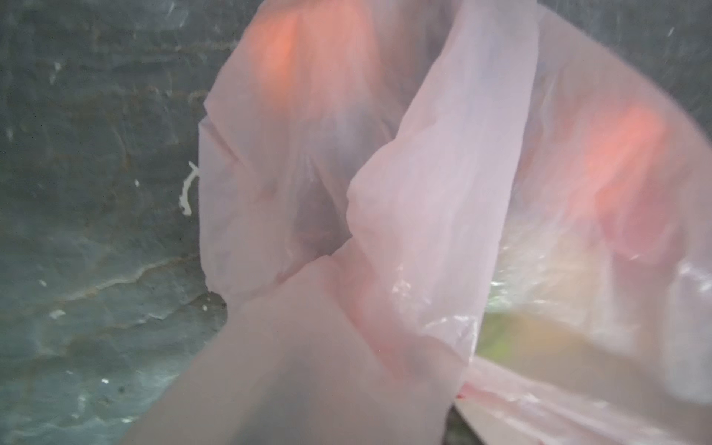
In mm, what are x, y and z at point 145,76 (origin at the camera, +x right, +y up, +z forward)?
(-103, 62, 121)

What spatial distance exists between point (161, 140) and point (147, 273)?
6.3 centimetres

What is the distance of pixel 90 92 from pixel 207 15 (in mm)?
65

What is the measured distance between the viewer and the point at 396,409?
0.069 metres

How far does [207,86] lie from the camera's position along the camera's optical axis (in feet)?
0.422

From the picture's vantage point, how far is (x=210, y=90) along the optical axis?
0.424 ft

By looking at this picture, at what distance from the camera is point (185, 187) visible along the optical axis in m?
0.128

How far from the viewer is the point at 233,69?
0.130 meters

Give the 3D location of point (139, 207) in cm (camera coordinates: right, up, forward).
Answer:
(-10.7, 0.2, 12.3)

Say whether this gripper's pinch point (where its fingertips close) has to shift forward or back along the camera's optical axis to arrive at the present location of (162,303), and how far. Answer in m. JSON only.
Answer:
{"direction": "forward", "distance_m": 0.033}

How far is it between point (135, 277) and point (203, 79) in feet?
0.326

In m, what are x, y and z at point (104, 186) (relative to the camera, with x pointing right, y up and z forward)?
(-0.120, 0.012, 0.118)

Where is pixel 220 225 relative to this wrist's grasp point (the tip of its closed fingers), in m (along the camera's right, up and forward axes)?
(-0.068, 0.045, 0.033)

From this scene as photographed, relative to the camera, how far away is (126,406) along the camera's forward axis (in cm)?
12.5

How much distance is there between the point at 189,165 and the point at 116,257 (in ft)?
0.177

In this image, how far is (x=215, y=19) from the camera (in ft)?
0.421

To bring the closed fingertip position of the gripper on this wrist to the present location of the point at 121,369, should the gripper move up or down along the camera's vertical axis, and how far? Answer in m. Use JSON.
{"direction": "down", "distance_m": 0.022}

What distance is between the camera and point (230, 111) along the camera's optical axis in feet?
0.421

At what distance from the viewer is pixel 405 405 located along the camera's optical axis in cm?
6.5

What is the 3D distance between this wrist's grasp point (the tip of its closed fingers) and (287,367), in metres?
0.030

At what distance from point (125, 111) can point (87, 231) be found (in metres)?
0.056
